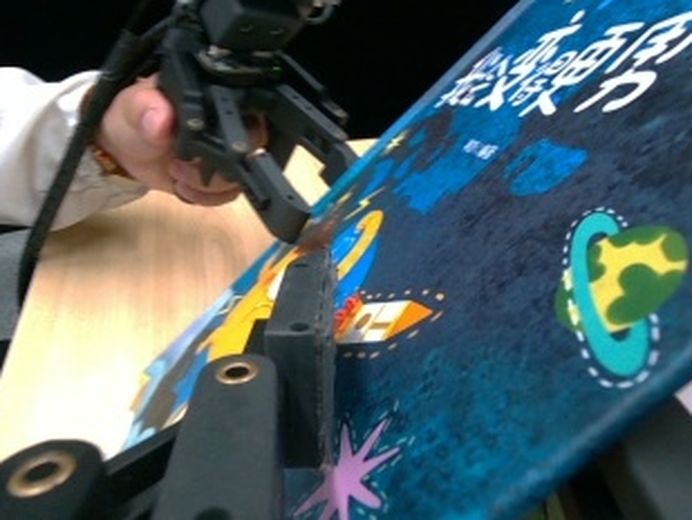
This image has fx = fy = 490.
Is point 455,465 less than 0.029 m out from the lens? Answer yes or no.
no

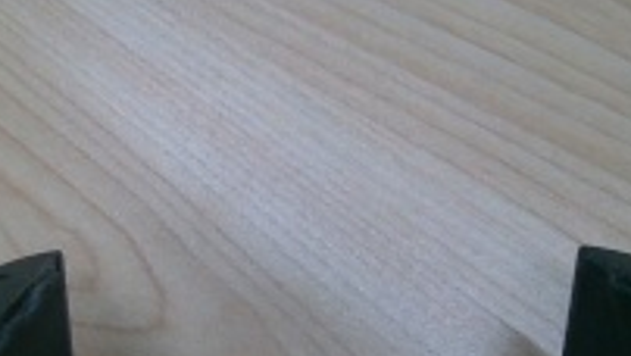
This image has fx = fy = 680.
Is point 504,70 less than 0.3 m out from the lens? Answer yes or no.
yes

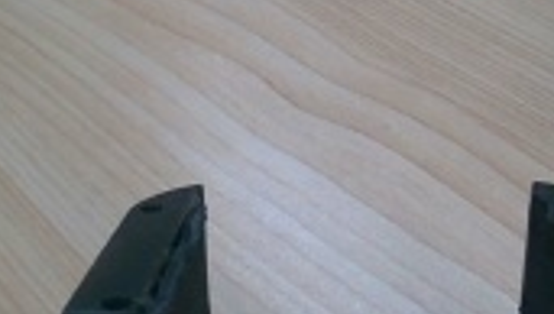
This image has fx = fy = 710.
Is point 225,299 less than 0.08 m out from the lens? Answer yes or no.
no

